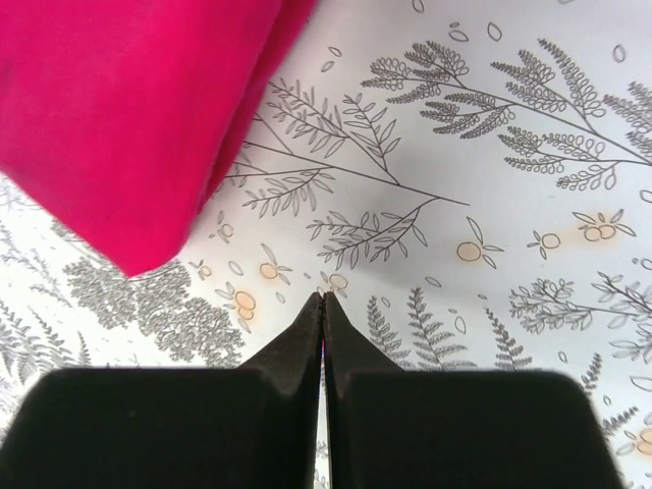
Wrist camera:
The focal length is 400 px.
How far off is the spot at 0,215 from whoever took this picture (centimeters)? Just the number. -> 23.5
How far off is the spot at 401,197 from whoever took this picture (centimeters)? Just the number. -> 15.0
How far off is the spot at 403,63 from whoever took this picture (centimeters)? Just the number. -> 13.1
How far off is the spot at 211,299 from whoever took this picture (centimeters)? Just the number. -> 20.6
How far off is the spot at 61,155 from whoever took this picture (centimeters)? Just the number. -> 15.6
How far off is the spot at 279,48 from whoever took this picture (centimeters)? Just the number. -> 13.8
